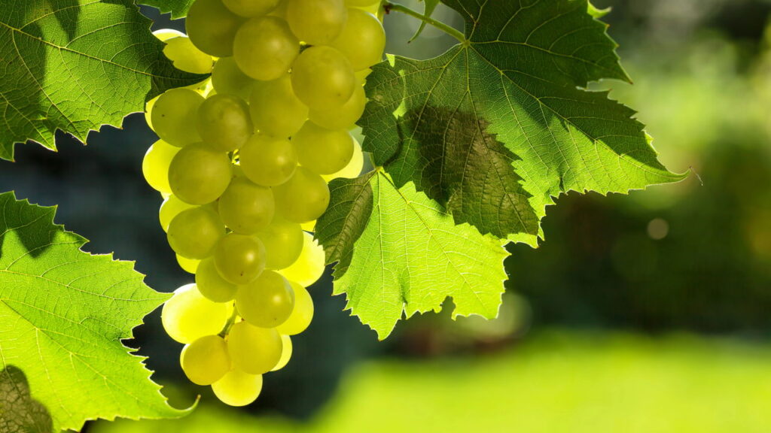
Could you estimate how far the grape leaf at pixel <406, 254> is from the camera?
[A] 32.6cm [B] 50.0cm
A
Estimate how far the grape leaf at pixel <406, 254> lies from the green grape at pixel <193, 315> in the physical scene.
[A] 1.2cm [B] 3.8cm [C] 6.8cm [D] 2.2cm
C
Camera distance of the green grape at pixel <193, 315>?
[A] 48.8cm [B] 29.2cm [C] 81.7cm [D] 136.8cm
B
